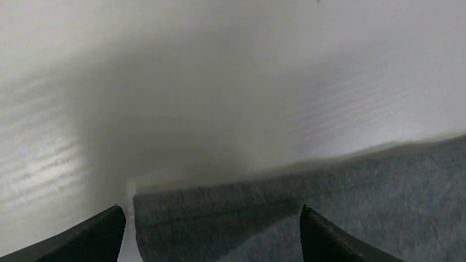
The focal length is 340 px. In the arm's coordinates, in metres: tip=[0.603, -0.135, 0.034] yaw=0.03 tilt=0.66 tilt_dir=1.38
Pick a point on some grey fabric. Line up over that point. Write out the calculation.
Grey fabric: at (220, 249)
Going straight down, the gripper lands at: (204, 198)
Gap right in the image ≈ 0.008 m
Gap up in the image ≈ -0.027 m
Image right, in the arm's axes = (cos(yaw), sin(yaw)) = (cos(0.03), sin(0.03)) = (1.000, 0.030)
Image up, in the arm's axes = (-sin(yaw), cos(yaw)) = (-0.030, 1.000)
Move = gap right * image right + gap up * image up = 0.008 * (1.000, 0.030) + (-0.027) * (-0.030, 1.000) = (0.009, -0.027) m
Goal = tip + move = (0.603, -0.135) + (0.009, -0.027) = (0.612, -0.162) m
Length of the move = sqrt(0.009^2 + (-0.027)^2) = 0.028 m
Lined up before the move (within 0.02 m)? 0.028 >= 0.02, so no
